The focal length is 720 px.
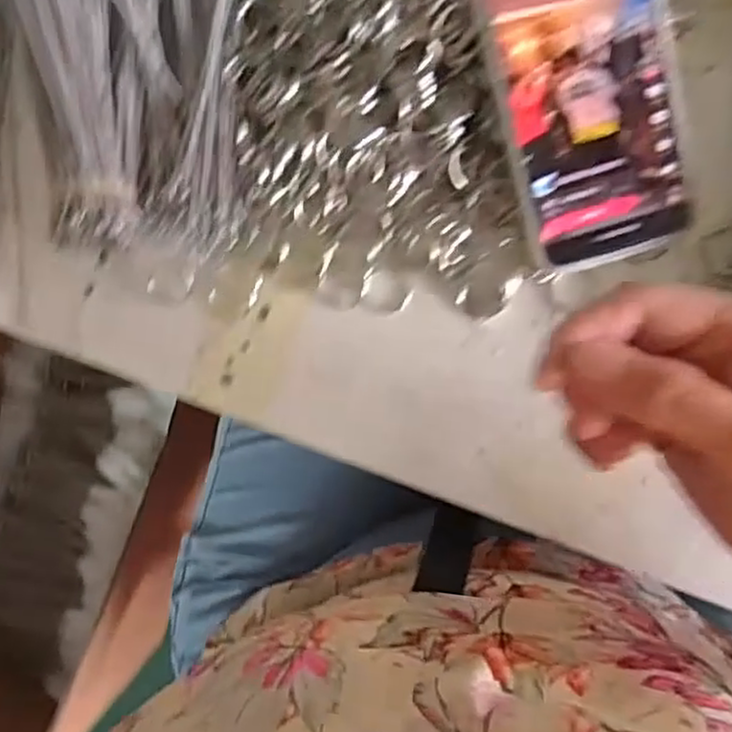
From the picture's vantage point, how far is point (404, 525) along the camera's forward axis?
17.59 inches

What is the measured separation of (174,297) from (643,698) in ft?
0.92

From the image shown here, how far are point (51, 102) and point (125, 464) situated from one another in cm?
51.3

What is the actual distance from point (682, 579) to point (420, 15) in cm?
30.5

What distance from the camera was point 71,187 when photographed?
13.82 inches

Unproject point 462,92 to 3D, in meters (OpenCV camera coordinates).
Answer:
(0.044, -0.131, 0.357)

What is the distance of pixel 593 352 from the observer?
0.742ft

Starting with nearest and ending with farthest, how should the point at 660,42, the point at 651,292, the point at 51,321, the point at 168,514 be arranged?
the point at 651,292
the point at 660,42
the point at 51,321
the point at 168,514

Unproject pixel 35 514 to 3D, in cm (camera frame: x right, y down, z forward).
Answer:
(-42.7, 19.1, 88.9)

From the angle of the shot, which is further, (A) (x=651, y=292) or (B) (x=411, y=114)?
(B) (x=411, y=114)

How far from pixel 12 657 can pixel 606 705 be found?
843mm

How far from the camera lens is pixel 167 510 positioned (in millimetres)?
656

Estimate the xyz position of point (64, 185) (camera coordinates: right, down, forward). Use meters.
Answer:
(-0.153, -0.091, 0.352)

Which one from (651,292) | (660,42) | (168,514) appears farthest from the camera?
(168,514)

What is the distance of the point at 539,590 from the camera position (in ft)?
1.20

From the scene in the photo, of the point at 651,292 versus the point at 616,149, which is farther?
the point at 616,149

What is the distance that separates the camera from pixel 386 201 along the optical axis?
0.37 m

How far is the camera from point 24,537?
88.4 cm

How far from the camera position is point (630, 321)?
0.24 meters

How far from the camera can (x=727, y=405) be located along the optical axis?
0.22 m

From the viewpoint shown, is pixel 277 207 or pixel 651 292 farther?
pixel 277 207

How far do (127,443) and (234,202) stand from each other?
50.8cm

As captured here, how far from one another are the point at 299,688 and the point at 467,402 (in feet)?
0.58
